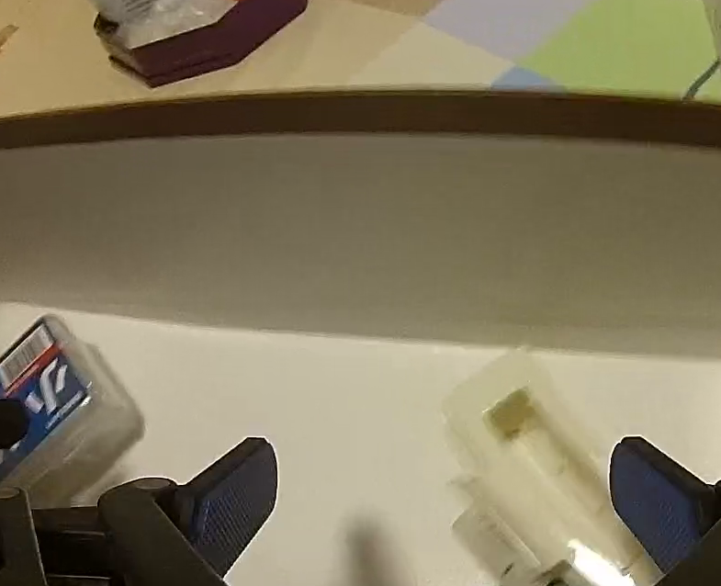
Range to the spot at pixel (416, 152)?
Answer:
156mm
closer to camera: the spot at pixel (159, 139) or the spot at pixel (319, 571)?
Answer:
The spot at pixel (159, 139)
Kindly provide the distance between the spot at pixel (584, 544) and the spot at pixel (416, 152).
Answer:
108mm
